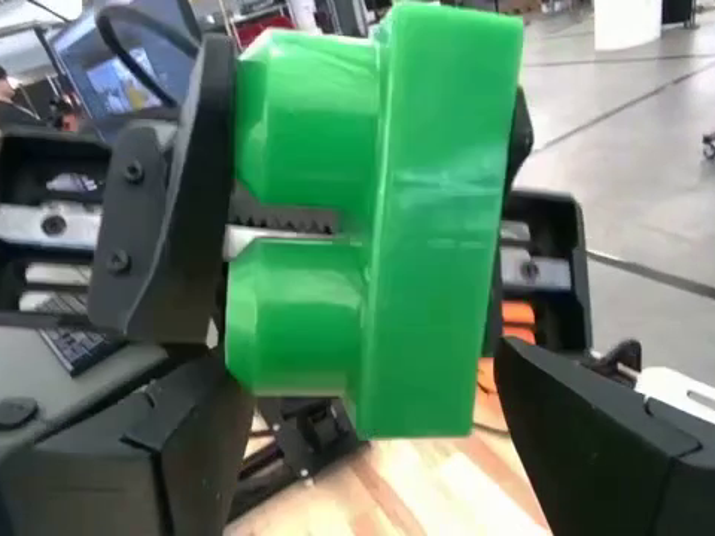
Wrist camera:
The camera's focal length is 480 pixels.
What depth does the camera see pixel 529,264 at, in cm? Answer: 16.5 centimeters.
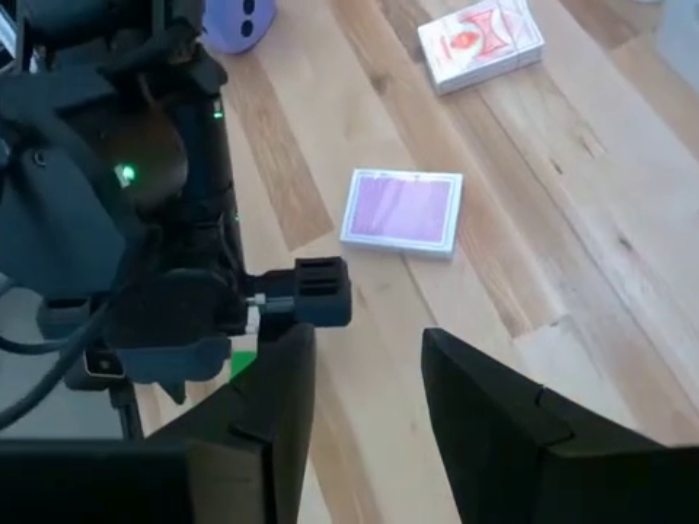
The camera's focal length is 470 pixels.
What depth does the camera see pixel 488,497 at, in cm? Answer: 7.4 centimeters.
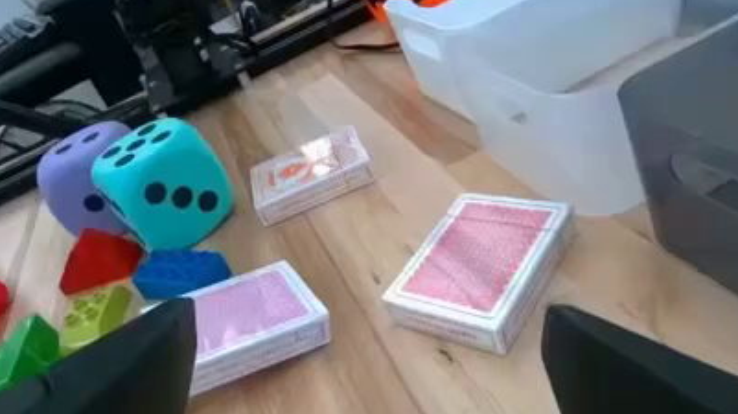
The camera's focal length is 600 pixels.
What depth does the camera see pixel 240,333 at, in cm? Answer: 30.7 centimeters.
